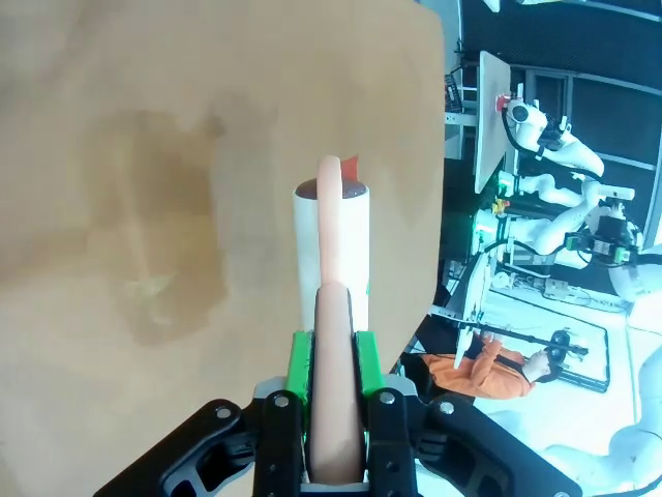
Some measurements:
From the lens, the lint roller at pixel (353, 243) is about 18.9 cm away.
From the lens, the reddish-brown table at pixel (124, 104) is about 15.8 cm away.
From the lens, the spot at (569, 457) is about 57.9 cm away.
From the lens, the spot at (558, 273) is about 411.1 cm away.
